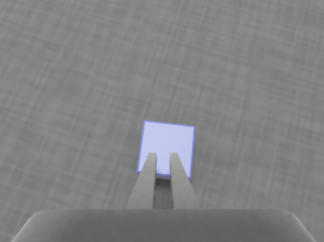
Query: Give the 3D distance separating the cube at <165, 143> and the spot at pixel <215, 160>. In mm, please. No need to be exact.
Result: 57 mm
Query: What's the distance to the cube at <165, 143> from the camera position in mm? No need to be exact.
Result: 189 mm
Query: Please tell me whether the spot at pixel <215, 160> or the spot at pixel <151, 17> is farther from the camera.
Result: the spot at pixel <151, 17>
Query: What's the camera depth reading for the spot at pixel <122, 83> in mm? No need to be exact.
Result: 241 mm
Query: How far away does the spot at pixel <159, 70> sit from the point where this was shot in mm? No need to be exact.
Result: 245 mm
